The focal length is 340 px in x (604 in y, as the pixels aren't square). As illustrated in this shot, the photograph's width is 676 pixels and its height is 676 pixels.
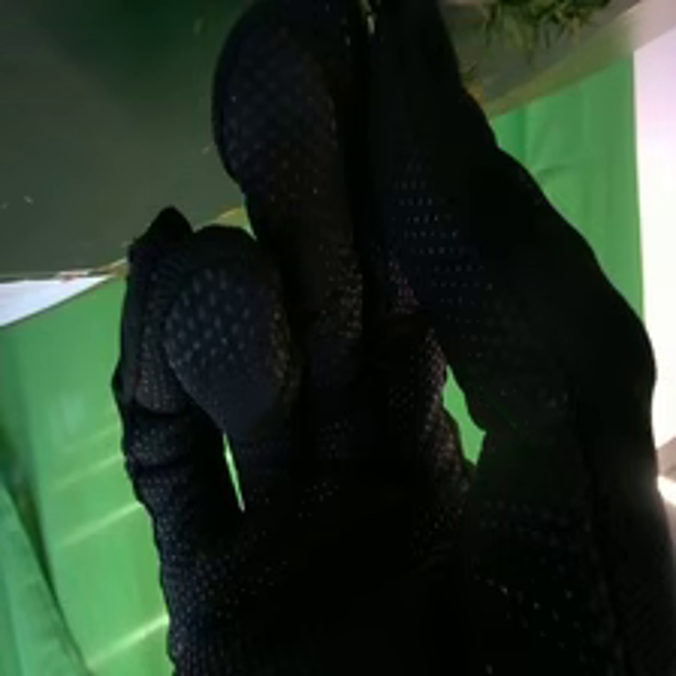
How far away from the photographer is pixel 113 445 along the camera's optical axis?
80.2 cm

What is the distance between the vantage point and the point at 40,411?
30.39 inches

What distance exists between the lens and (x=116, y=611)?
2.720 feet

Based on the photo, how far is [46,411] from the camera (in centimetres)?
77.4

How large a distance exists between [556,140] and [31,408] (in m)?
1.330

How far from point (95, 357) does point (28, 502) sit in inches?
9.76

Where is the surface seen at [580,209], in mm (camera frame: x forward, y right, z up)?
(909, 645, 190)

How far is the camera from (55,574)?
0.810 metres

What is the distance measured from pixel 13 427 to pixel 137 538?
0.300 meters

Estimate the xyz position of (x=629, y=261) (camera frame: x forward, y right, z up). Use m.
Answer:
(0.979, 0.835, 0.121)

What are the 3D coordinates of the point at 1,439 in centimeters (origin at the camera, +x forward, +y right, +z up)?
(76.6, -76.8, -13.2)

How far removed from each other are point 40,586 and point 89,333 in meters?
0.369

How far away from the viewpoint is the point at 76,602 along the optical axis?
819 mm

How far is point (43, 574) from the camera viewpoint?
2.648 ft

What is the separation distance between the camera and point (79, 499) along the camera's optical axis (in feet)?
2.631

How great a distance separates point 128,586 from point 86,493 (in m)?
0.162

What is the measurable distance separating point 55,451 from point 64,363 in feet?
0.392

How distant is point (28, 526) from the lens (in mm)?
794
